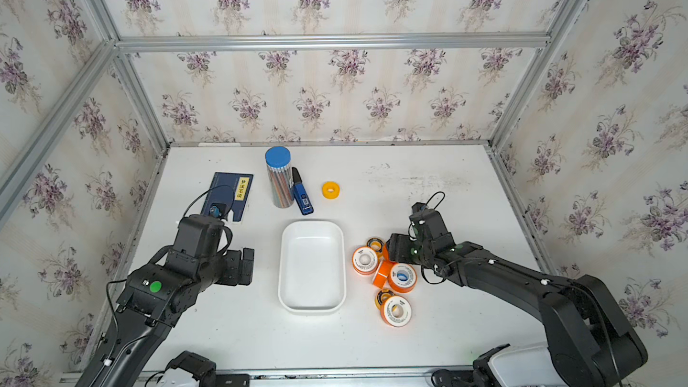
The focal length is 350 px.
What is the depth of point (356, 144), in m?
1.28
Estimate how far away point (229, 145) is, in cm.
125.8
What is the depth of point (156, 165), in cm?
122.9
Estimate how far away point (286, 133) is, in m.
1.24
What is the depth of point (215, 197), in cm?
107.7
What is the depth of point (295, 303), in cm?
87.9
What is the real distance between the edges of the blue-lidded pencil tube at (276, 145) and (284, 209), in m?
0.21
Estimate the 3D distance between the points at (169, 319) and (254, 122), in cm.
83.5
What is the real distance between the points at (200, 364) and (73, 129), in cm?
61.4
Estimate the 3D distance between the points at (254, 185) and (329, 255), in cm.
34.2
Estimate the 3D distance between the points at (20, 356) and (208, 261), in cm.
45.0
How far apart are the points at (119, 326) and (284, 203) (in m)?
0.63
